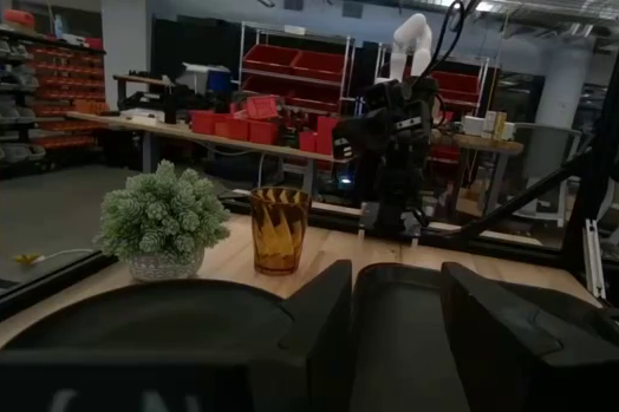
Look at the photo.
Would packing the cup away shrink the tally of items left of the gripper in the camera's view? Answer: yes
With pixel x growing to the right, is the gripper's x-coordinate smaller or larger than the cup's in the camera image? Answer: larger
